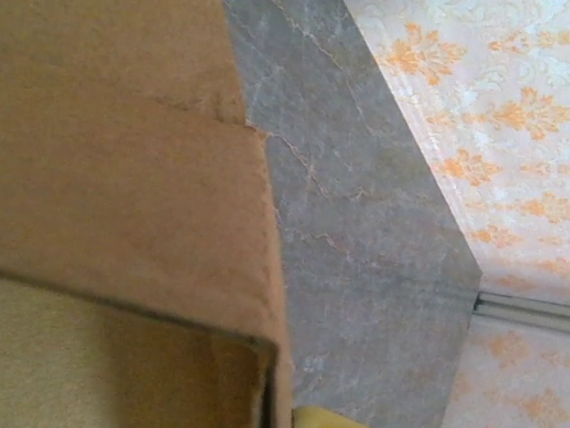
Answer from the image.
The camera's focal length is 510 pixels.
- Which is further off, the spot at pixel (291, 272) or the spot at pixel (525, 194)?
Options: the spot at pixel (525, 194) | the spot at pixel (291, 272)
- the spot at pixel (525, 194)
- Give me the difference in range between the spot at pixel (457, 223) and the spot at pixel (550, 119), the first being farther.
Options: 10.6 centimeters | 19.5 centimeters | 35.8 centimeters
- 19.5 centimeters
- Along the viewing direction, how far away is the spot at pixel (479, 74)?
Options: 318.1 centimeters | 73.5 centimeters | 152.9 centimeters | 35.3 centimeters
- 35.3 centimeters
- What's the camera's distance to the spot at pixel (488, 296)?
Options: 47.2 centimeters | 172.0 centimeters | 111.8 centimeters | 72.7 centimeters
- 72.7 centimeters
- Where along the depth axis is the spot at pixel (381, 115), counting from the camera?
Options: 17.4 centimeters | 26.1 centimeters | 39.0 centimeters
- 39.0 centimeters
- Find the real distance, not the image one, between the spot at pixel (457, 223) and the spot at pixel (525, 194).
Options: 10.5 centimeters | 2.5 centimeters | 5.1 centimeters
- 10.5 centimeters
- Roughly how far is the spot at pixel (550, 119) from the spot at pixel (479, 74) in the actual scene?
Options: 11.3 centimeters | 33.7 centimeters | 19.5 centimeters | 6.6 centimeters
- 6.6 centimeters
